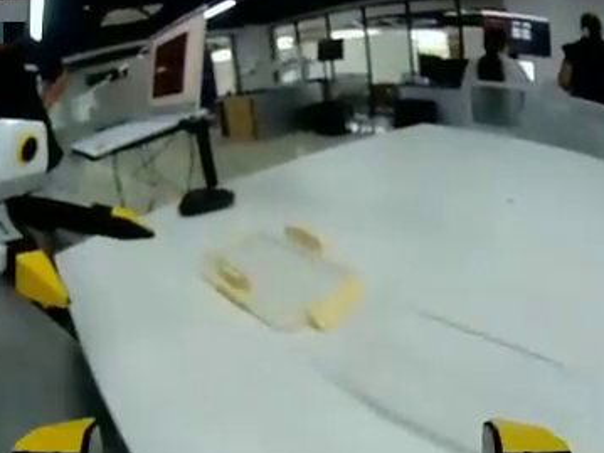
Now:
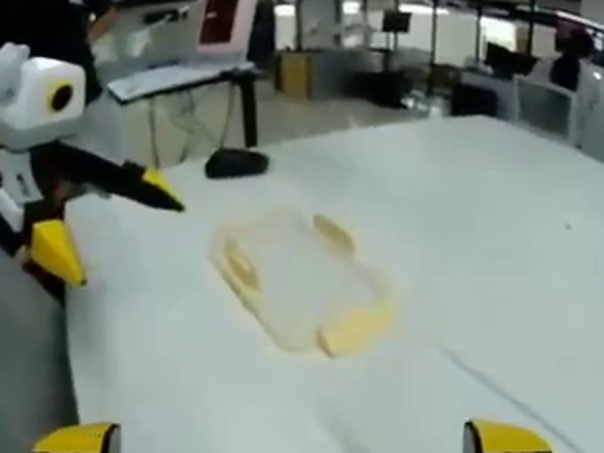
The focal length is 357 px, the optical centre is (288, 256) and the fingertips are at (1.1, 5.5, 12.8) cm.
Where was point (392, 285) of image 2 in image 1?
[363, 270]
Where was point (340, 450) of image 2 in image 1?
[343, 392]
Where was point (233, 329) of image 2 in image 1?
[230, 326]
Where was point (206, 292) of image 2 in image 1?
[201, 302]
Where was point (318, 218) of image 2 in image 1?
[288, 228]
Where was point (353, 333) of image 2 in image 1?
[336, 310]
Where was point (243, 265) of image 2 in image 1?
[232, 274]
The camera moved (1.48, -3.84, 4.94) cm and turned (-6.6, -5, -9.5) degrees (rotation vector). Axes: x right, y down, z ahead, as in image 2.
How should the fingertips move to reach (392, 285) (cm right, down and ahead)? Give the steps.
Match in image 1: (363, 270)
Lens distortion: small
Without the rotation = (363, 270) rotated by (6.6, 5, 9.5) degrees = (396, 244)
Parallax in y = 244 - 285 = -41 px
Pixels from centre = 244 - 256 = -12 px
Depth = (focal length * move down - pixels from centre * move ahead) / parallax = (357 * (-3.84) - (-12) * 4.94) / (-41) = (-1370.88 - (-59.28)) / (-41) = -1311.6 / (-41) = 32.0 cm
Right of the camera ~ 9.6 cm
Down from the camera ~ 2.7 cm
From the fingertips = (right, down, depth) - fingertips = (9.6, 2.7, 32.0) - (1.1, 5.5, 12.8) = (8.5, -2.8, 19.2) cm
Between the fingers? no
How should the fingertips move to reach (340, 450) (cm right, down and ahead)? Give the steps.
Match in image 1: (343, 392)
Lens distortion: too large to triangulate
Depth ~ 18.7 cm
Right of the camera ~ 3.1 cm
Down from the camera ~ 11.4 cm
From the fingertips = (right, down, depth) - fingertips = (3.1, 11.4, 18.7) - (1.1, 5.5, 12.8) = (2.0, 5.9, 5.9) cm
Between the fingers? no
